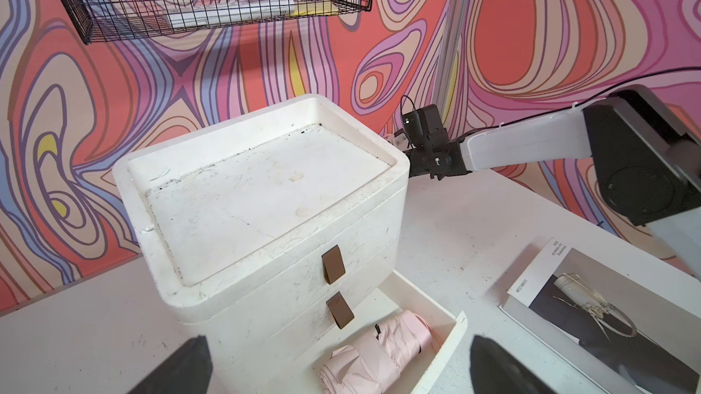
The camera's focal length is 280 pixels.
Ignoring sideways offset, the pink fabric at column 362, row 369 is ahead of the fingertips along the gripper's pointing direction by 0.157m.
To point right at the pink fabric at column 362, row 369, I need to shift 0.030m to the right and 0.250m down.
